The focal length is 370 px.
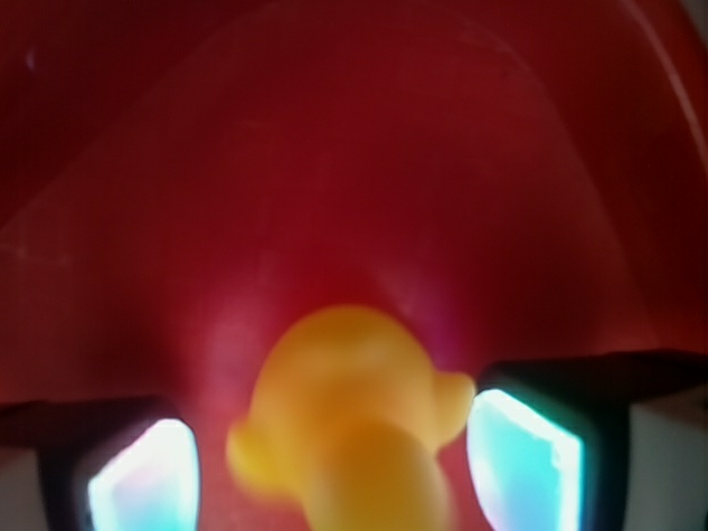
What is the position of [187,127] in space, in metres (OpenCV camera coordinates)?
(-0.035, -0.029, 0.075)

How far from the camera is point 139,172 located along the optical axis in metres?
0.075

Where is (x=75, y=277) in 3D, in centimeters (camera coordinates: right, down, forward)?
(-6.1, 0.3, 7.5)

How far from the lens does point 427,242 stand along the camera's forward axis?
0.272 ft

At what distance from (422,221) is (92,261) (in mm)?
73

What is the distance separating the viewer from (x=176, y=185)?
3.01 inches

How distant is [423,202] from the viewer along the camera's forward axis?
0.271 feet

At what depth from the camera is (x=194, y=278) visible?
78 mm

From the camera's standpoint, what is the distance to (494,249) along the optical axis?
85 mm

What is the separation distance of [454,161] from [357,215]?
24mm

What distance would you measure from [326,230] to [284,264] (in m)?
0.012

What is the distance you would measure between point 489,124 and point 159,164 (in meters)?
0.072

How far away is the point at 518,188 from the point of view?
84 millimetres

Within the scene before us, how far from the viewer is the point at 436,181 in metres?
0.082

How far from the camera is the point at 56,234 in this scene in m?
0.074

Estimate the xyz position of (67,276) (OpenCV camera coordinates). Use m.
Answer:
(-0.063, 0.002, 0.075)

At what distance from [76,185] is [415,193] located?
74mm
